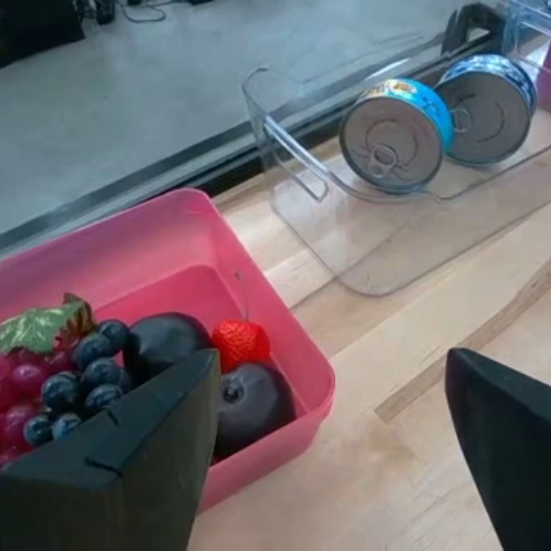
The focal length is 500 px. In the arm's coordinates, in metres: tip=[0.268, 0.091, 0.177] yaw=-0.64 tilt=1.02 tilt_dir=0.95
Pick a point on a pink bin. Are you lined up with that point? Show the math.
Pink bin: pixel (302, 368)
Where the gripper would land if it went straight down: (323, 544)
Error right in the picture: about -0.009 m
Error up in the picture: about 0.083 m
Picture right, in the arm's axes = (cos(yaw), sin(yaw)) = (cos(-0.64), sin(-0.64)) = (0.802, -0.597)
Picture up, in the arm's axes = (-sin(yaw), cos(yaw)) = (0.597, 0.802)
Move = error right * picture right + error up * picture up = -0.009 * (0.802, -0.597) + 0.083 * (0.597, 0.802) = (0.042, 0.072) m
Goal = tip + move = (0.268, 0.091) + (0.042, 0.072) = (0.310, 0.163) m
Distance to move = sqrt(0.042^2 + 0.072^2) = 0.083 m
Lined up (within 0.02 m)? 0.083 >= 0.02, so no
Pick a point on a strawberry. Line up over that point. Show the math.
Strawberry: pixel (241, 340)
Where the gripper would land if it went straight down: (323, 544)
Error right in the picture: about -0.045 m
Error up in the picture: about 0.101 m
Picture right, in the arm's axes = (cos(yaw), sin(yaw)) = (cos(-0.64), sin(-0.64)) = (0.802, -0.597)
Picture up, in the arm's axes = (-sin(yaw), cos(yaw)) = (0.597, 0.802)
Move = error right * picture right + error up * picture up = -0.045 * (0.802, -0.597) + 0.101 * (0.597, 0.802) = (0.024, 0.108) m
Goal = tip + move = (0.268, 0.091) + (0.024, 0.108) = (0.292, 0.199) m
Distance to move = sqrt(0.024^2 + 0.108^2) = 0.111 m
Lined up to begin with (within 0.02 m)? 0.111 >= 0.02, so no
